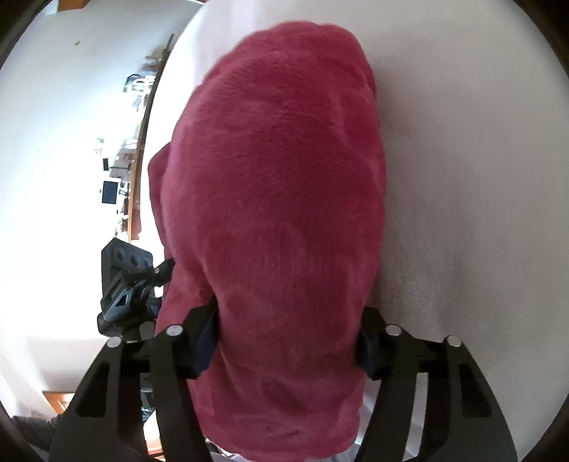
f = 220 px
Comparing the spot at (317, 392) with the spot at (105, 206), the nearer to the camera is the spot at (317, 392).
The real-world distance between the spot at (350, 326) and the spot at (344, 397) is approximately 45 millimeters.
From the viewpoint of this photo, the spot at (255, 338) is 87 millimeters away.
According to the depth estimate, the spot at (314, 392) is 84 millimeters from the camera.
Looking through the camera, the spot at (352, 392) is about 87 millimeters away.
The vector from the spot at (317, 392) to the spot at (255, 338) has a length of 42 millimeters.
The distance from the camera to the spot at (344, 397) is 86 millimeters.
